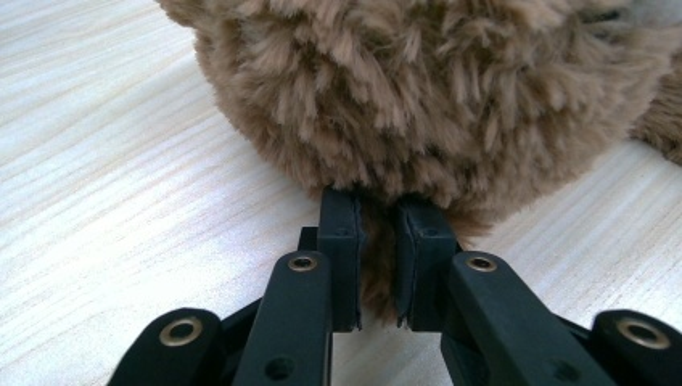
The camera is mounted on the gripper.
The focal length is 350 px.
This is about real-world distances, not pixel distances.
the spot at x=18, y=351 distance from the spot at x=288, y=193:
9.1 cm
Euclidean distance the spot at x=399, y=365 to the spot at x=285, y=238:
5.2 cm
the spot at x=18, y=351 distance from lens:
10.0 cm
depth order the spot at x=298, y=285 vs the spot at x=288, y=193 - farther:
The spot at x=288, y=193
